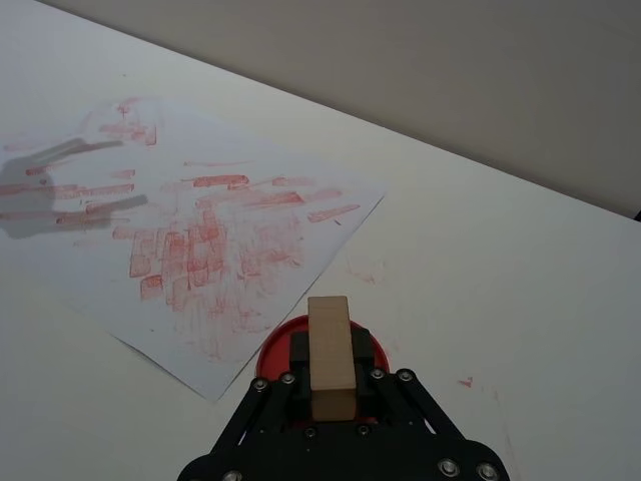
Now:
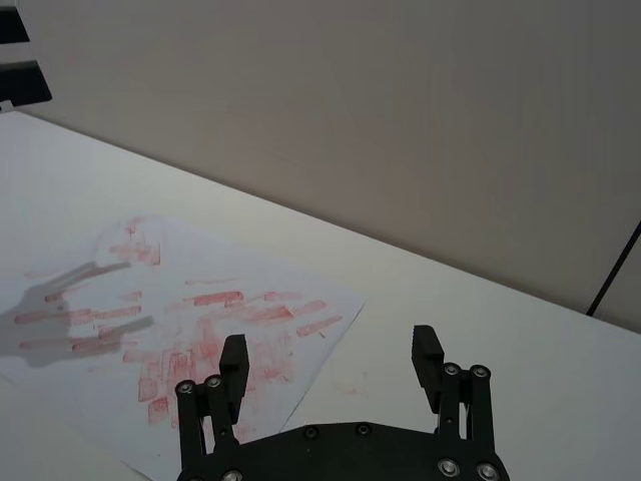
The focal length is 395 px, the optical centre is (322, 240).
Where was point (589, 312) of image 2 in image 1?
[637, 216]
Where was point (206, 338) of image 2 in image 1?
[206, 219]
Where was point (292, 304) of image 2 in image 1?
[304, 190]
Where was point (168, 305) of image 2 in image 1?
[164, 184]
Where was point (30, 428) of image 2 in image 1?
[10, 296]
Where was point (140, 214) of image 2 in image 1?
[134, 95]
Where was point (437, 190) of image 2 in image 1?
[474, 72]
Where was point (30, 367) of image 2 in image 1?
[9, 238]
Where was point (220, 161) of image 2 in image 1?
[225, 42]
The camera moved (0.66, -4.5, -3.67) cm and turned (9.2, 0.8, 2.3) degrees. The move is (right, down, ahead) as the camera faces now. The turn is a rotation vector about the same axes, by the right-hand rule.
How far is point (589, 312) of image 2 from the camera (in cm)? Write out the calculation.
Match in image 1: (637, 216)
Lens distortion: small
Corrected for the turn = (637, 216) rotated by (-9.2, -0.8, -2.3) degrees = (628, 267)
Disparity in y = 267 - 312 = -45 px
Pixels from centre = 267 - 240 = 27 px
Depth = (focal length · move down - pixels from centre · move ahead) / disparity = (395 · (-4.5) - 27 · (-3.67)) / (-45) = (-1777.5 - (-99.09)) / (-45) = -1678.41 / (-45) = 37.3 cm
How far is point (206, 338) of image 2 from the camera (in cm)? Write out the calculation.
Match in image 1: (206, 219)
Lens distortion: small
Corrected for the turn = (206, 219) rotated by (-9.2, -0.8, -2.3) degrees = (200, 287)
Disparity in y = 287 - 338 = -51 px
Pixels from centre = 287 - 240 = 47 px
Depth = (focal length · move down - pixels from centre · move ahead) / disparity = (395 · (-4.5) - 47 · (-3.67)) / (-51) = (-1777.5 - (-172.49)) / (-51) = -1605.01 / (-51) = 31.5 cm
